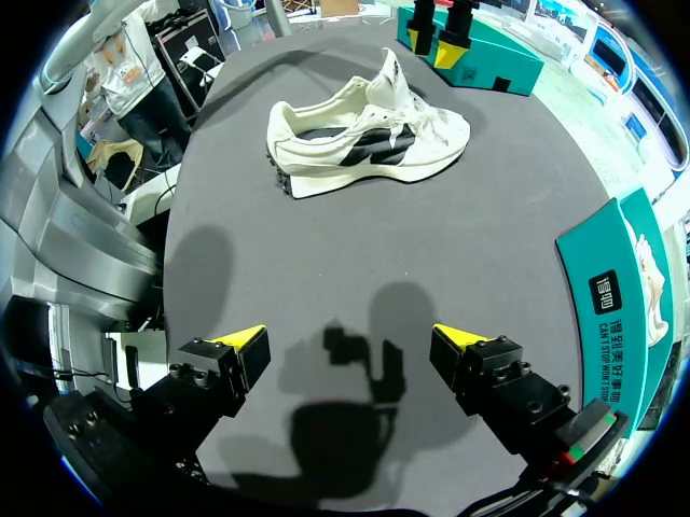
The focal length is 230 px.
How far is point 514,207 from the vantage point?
27.7 cm

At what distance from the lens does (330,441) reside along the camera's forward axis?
190mm

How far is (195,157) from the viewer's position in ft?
1.172

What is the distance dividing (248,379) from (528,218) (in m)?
0.385

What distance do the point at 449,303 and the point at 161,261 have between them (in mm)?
764

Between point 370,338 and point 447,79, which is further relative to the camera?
point 447,79

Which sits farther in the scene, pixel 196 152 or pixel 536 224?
pixel 196 152

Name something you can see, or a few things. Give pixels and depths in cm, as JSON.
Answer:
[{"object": "tongue", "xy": [388, 70], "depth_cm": 19.6}]

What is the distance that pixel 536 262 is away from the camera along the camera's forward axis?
24.6 cm

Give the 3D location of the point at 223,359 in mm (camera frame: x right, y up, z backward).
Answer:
(-45, -40, -66)

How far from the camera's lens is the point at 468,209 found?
0.919 ft

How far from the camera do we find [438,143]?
26.4 cm

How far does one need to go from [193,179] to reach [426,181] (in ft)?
1.303

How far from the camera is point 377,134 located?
0.761 feet

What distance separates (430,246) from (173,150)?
1470 mm

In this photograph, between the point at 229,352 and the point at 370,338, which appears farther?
the point at 370,338

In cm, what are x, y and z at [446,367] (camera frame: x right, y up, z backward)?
(4.5, -5.6, -8.9)

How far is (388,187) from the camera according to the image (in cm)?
29.8
